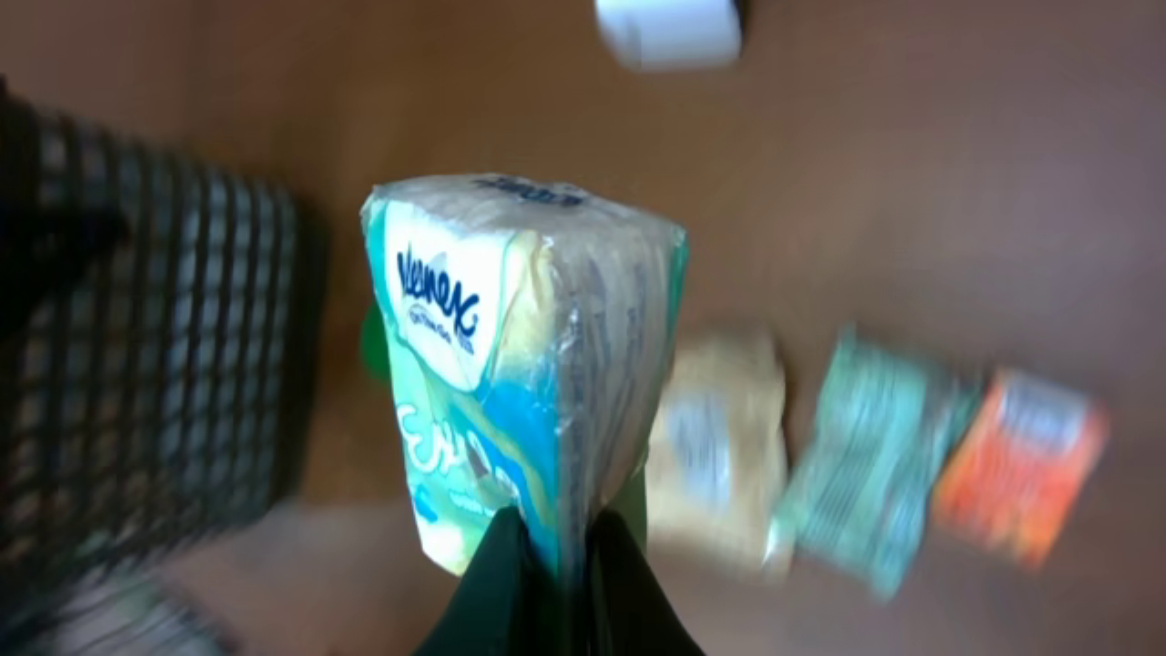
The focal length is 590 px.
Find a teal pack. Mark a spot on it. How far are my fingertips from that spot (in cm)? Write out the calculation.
Where the fingertips would meet: pixel (576, 542), depth ≈ 9.5 cm
Teal pack: pixel (529, 272), depth ≈ 7.4 cm
Ahead = object depth - fingertip depth = 7.4 - 9.5 = -2.1 cm
Right of the fingertips ≈ -0.6 cm
Down from the fingertips ≈ -4.2 cm
Straight-line distance = √(ahead² + right² + down²) = √((-2.1)² + (-0.6)² + (-4.2)²) = 4.7 cm
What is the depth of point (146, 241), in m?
0.455
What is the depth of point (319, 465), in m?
0.616
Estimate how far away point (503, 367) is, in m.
0.082
